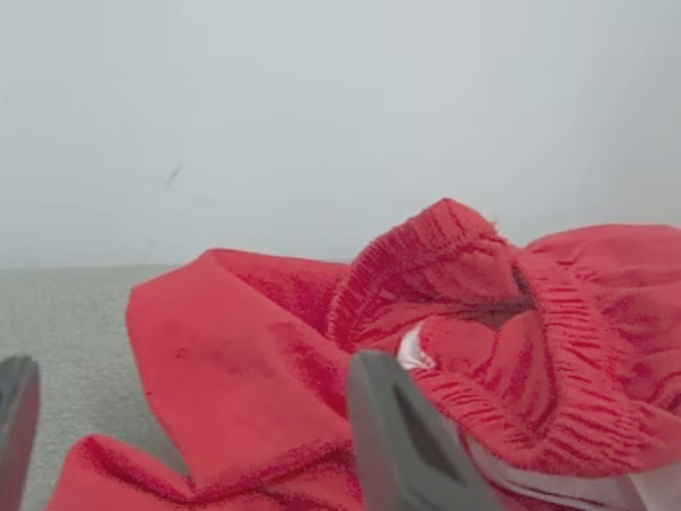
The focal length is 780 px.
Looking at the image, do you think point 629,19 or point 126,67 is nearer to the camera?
point 126,67

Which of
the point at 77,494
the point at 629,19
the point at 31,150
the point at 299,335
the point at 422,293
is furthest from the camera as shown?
the point at 629,19

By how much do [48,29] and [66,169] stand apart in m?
0.096

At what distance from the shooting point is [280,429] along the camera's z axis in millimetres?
208

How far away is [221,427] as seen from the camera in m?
0.209

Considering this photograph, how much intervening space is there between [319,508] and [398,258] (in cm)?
10.1

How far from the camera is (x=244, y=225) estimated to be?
62.9 cm

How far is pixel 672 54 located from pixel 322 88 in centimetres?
33.0

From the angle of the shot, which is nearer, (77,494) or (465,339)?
(77,494)

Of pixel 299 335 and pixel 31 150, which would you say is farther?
pixel 31 150

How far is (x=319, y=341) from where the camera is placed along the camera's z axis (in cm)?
22.5

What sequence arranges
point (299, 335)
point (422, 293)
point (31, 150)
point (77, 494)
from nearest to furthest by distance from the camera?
point (77, 494) → point (299, 335) → point (422, 293) → point (31, 150)

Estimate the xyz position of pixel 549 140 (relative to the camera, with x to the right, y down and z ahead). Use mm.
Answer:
(177, -97, 732)

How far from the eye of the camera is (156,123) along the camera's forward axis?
1.845 ft

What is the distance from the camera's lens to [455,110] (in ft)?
2.214

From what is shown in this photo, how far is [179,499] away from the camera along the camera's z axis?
0.194m

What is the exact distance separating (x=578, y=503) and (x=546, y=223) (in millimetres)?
576

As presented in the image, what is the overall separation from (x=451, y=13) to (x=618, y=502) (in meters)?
0.489

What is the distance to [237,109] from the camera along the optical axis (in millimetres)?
587

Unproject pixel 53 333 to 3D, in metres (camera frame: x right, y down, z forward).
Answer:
(-0.124, 0.033, 0.319)

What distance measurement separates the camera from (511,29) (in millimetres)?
665

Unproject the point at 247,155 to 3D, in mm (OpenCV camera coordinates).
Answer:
(-73, -77, 606)

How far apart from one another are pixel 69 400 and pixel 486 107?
1.632ft
